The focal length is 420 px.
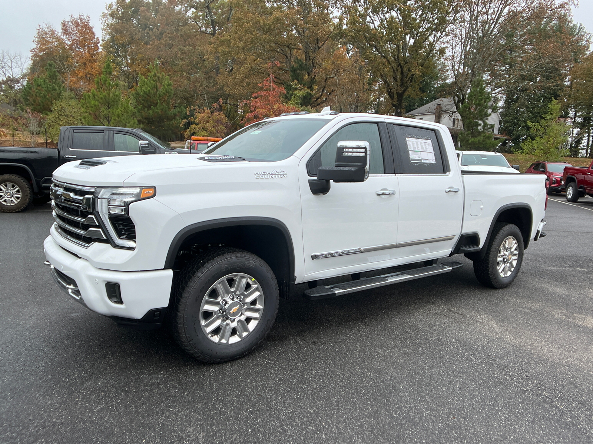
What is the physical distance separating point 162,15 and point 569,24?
46.6 m

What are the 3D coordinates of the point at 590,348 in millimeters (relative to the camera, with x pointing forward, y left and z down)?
(3637, -2567, 1103)

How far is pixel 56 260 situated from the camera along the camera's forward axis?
3.03 metres

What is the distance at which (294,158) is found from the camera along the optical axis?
3.37 meters

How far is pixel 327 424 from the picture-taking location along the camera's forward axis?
8.16 ft

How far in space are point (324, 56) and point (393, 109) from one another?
9747 millimetres

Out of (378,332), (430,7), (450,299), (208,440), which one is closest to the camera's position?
(208,440)

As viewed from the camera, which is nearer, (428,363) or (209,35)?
(428,363)

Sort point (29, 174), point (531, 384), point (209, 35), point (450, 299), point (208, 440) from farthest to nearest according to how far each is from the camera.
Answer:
point (209, 35)
point (29, 174)
point (450, 299)
point (531, 384)
point (208, 440)

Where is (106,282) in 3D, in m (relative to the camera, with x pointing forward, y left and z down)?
(2.65, 1.21, 0.38)

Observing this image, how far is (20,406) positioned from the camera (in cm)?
254

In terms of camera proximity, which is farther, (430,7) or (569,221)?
(430,7)

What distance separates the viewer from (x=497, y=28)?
29.3 meters

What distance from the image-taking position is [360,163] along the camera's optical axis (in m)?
3.06

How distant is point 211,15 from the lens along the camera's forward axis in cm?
4125

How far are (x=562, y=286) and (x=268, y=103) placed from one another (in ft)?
55.9

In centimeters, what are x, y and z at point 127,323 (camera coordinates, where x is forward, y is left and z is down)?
(278, 113, 68)

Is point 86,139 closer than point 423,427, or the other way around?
point 423,427

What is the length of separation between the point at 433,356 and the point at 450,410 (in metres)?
0.72

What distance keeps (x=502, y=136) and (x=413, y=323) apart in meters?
49.6

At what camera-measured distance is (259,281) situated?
3184 millimetres

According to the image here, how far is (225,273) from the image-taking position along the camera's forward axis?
299cm

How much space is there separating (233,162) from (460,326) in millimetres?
2660
